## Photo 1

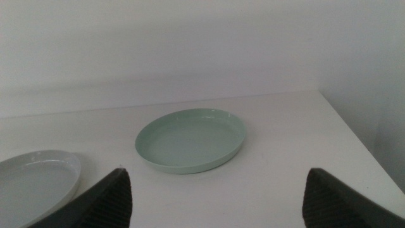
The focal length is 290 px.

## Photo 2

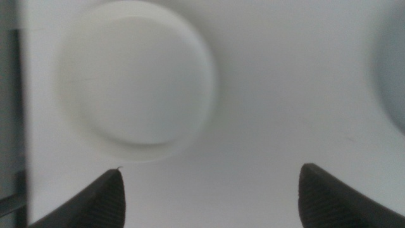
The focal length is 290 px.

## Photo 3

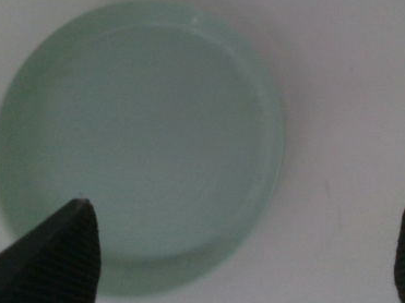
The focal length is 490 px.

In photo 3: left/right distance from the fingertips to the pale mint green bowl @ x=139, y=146 Left 0.058 m
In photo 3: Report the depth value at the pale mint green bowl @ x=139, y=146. 0.317 m
